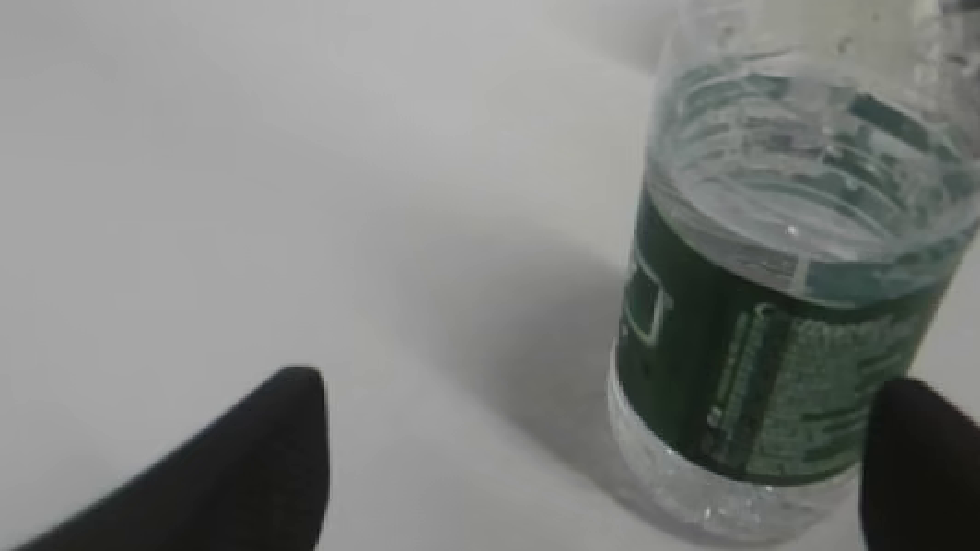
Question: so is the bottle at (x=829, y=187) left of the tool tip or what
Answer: no

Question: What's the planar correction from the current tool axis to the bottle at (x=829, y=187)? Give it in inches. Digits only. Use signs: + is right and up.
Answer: (1.2, 1.1)

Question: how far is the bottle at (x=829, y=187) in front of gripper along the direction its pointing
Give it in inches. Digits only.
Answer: 0.7

